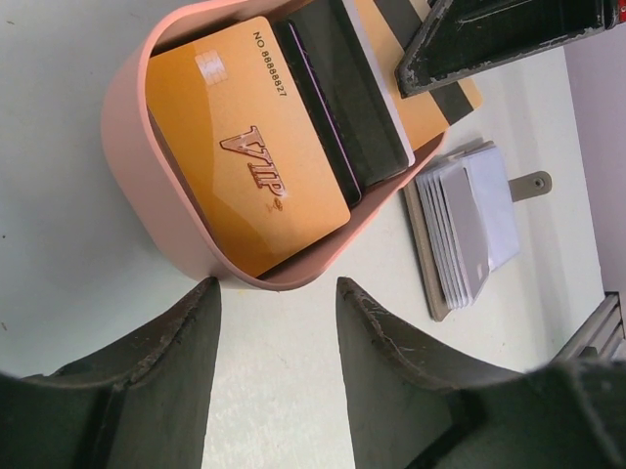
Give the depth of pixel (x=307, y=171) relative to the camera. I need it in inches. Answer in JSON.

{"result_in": 6.7}

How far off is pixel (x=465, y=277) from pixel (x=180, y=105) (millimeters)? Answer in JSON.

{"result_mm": 228}

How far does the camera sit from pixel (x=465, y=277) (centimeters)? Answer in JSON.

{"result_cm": 29.6}

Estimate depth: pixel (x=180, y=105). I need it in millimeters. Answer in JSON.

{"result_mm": 140}

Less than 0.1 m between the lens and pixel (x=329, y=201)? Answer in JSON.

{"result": false}

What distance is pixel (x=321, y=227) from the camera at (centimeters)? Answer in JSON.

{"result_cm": 17.2}

